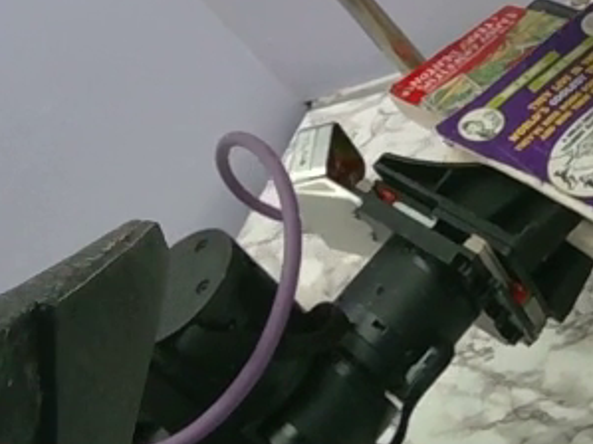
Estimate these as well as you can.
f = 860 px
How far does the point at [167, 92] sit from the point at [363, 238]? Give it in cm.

About 63.3 cm, straight-line.

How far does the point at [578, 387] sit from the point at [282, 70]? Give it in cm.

About 68.3 cm, straight-line.

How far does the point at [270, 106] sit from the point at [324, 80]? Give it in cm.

About 8.0 cm, straight-line.

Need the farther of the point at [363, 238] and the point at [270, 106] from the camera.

The more distant is the point at [270, 106].

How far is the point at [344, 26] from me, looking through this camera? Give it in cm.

101.7 cm, roughly.

